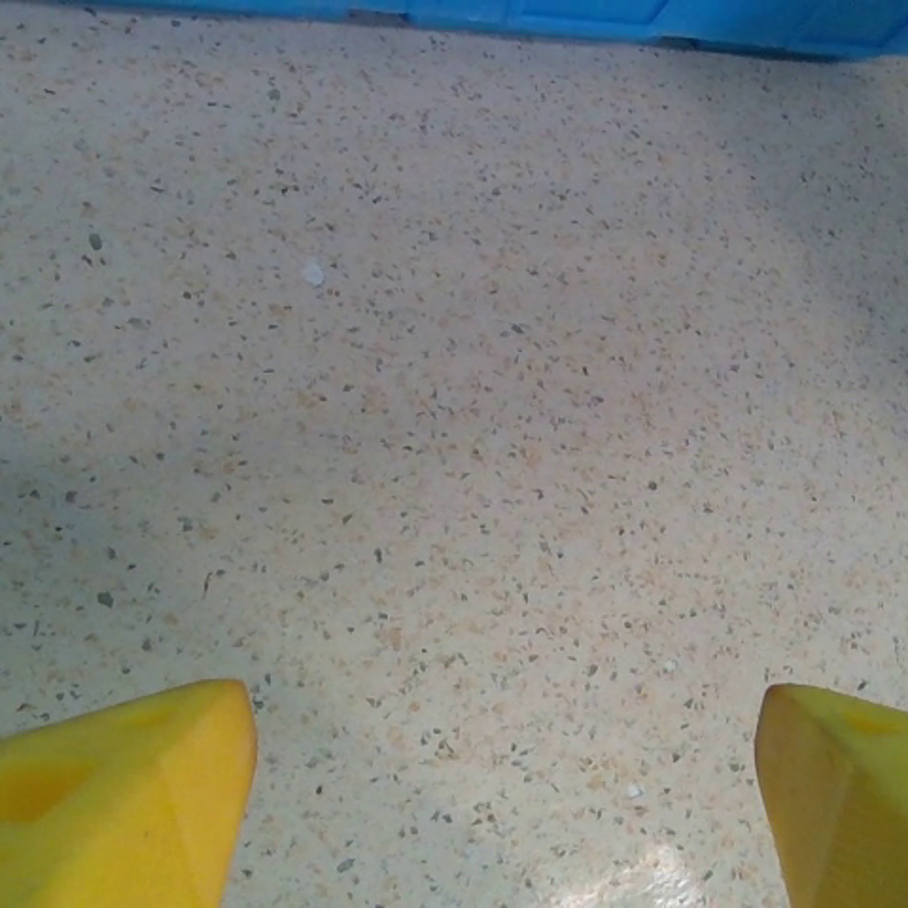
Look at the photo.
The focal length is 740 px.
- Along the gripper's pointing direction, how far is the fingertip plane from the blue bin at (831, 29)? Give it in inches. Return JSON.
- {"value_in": 13.1}
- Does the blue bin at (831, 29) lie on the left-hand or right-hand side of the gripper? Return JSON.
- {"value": "right"}
